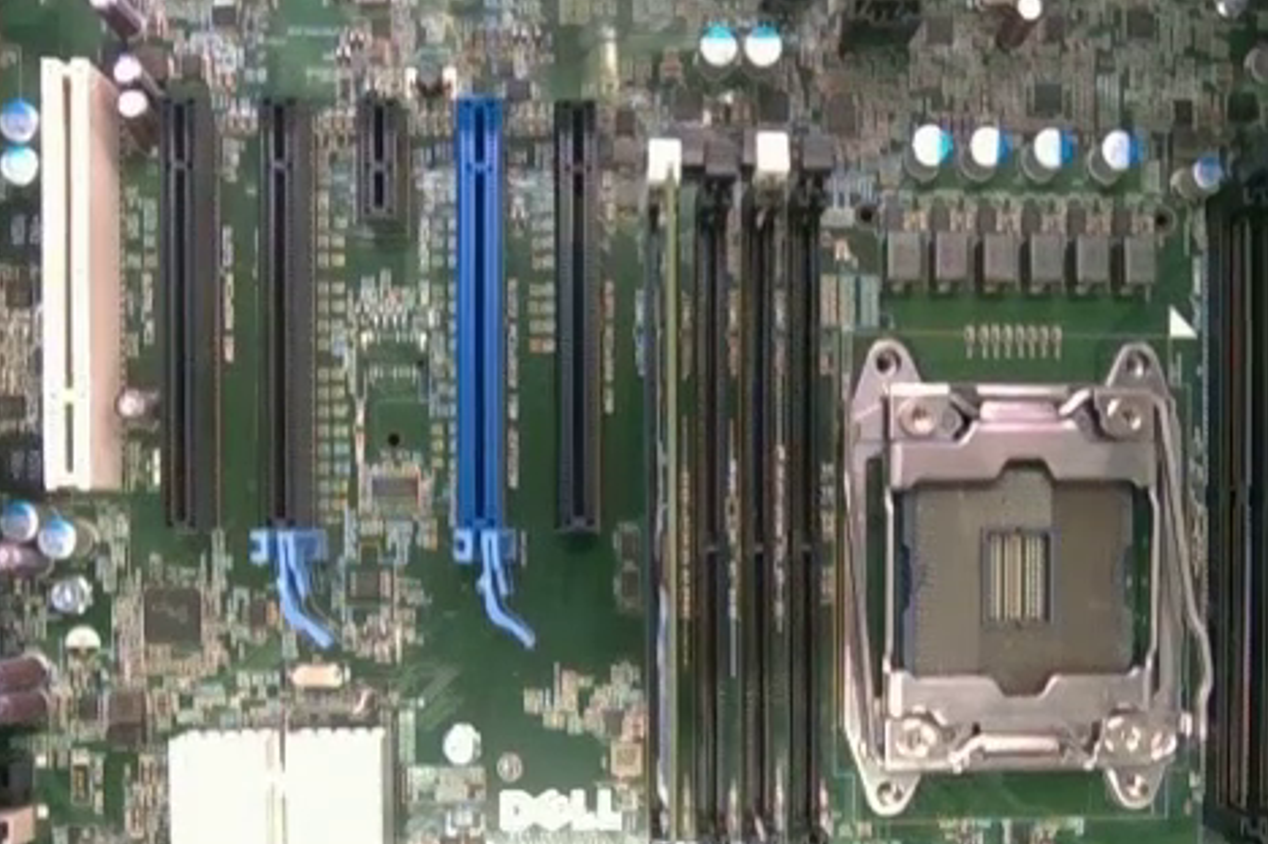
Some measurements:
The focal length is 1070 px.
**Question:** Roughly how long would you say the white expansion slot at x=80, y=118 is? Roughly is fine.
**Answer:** ~9 centimetres

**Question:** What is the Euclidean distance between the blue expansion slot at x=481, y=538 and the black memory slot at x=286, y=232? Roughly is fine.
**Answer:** ~8 centimetres

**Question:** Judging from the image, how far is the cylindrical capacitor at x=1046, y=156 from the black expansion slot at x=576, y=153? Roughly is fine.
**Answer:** ~10 centimetres

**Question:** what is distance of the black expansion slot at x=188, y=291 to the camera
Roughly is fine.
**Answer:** ~22 centimetres

